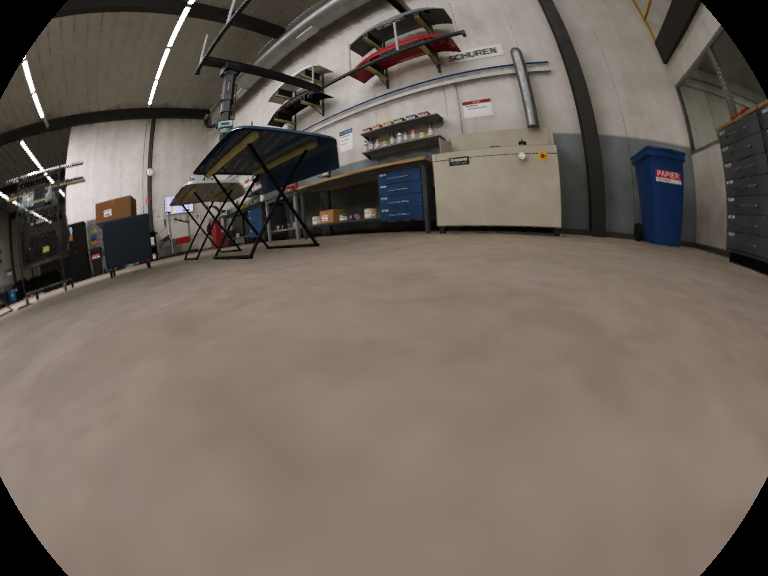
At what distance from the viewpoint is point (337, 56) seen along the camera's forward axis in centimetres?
355.0

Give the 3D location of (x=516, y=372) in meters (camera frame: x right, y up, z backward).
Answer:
(0.119, -0.076, -0.203)

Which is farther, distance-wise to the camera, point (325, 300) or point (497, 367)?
point (325, 300)

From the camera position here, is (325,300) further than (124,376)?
Yes

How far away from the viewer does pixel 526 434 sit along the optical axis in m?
0.132

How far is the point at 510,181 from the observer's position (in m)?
2.097

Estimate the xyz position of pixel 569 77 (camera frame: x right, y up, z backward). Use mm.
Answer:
(2284, 2592, -1809)

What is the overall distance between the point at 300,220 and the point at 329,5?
4.800 metres

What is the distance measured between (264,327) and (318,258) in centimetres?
84.7

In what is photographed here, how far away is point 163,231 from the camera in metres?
7.059

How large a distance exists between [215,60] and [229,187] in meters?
1.699

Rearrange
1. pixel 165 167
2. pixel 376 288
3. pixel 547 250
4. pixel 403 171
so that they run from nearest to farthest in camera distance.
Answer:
1. pixel 376 288
2. pixel 547 250
3. pixel 403 171
4. pixel 165 167

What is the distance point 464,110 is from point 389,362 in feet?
12.022

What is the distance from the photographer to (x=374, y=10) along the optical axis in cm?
281.2

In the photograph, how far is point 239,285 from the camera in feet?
2.253

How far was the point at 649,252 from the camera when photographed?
944mm

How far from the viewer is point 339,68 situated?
11.845ft

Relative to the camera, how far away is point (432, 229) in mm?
3505

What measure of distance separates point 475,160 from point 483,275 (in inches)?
84.91

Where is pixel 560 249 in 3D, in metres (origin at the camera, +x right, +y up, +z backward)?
(0.864, 0.189, -1.048)

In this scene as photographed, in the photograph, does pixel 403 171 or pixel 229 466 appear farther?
pixel 403 171

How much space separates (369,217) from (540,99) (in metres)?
2.803

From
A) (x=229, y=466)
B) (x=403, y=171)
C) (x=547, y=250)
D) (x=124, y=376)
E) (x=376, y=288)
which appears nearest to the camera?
(x=229, y=466)
